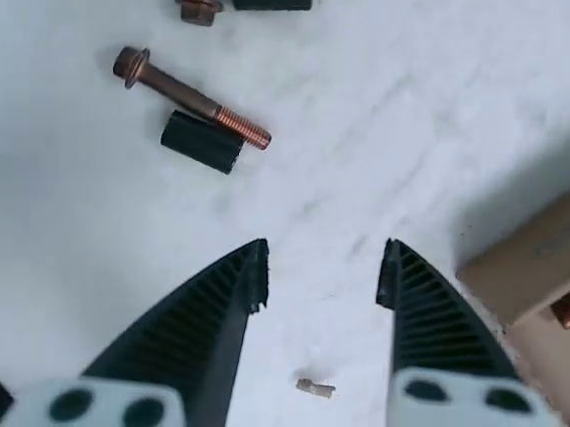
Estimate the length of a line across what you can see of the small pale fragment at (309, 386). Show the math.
Real size: about 2.0 cm
Opposite edges: (296, 382), (333, 393)
Size in pixels = sqrt((333 - 296)^2 + (393 - 382)^2) = 39 px
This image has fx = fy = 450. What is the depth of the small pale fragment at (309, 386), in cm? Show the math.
Depth = focal length * real size / size in pixels = 450 * 2.0 / 39 = 23.1 cm
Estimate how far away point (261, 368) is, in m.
0.235
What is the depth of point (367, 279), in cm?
23.1
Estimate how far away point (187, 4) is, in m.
0.193
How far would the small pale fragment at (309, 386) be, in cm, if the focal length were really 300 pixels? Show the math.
Depth = focal length * real size / size in pixels = 300 * 2.0 / 39 = 15.4 cm
